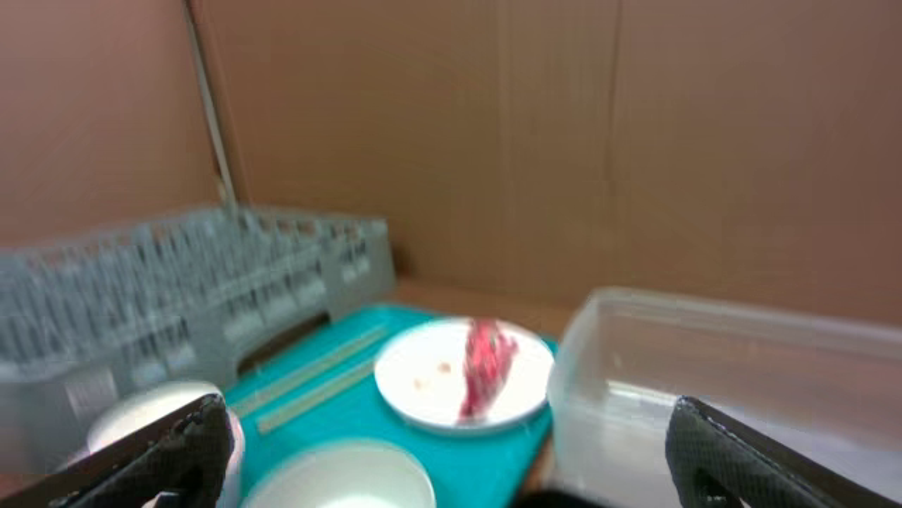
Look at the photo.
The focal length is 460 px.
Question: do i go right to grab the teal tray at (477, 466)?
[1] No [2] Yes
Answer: 2

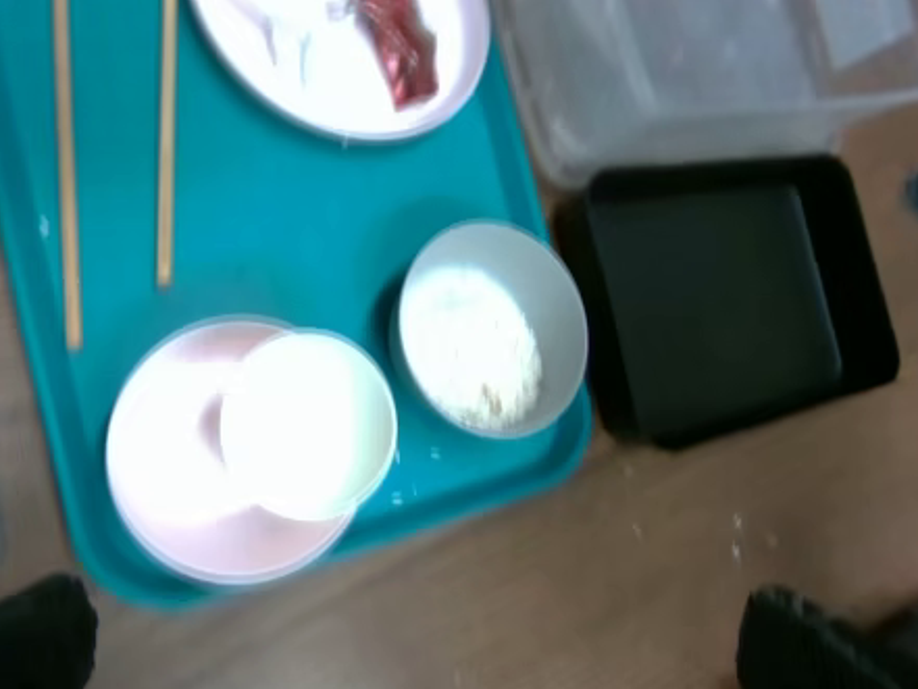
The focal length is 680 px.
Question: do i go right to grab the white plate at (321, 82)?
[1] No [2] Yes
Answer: 1

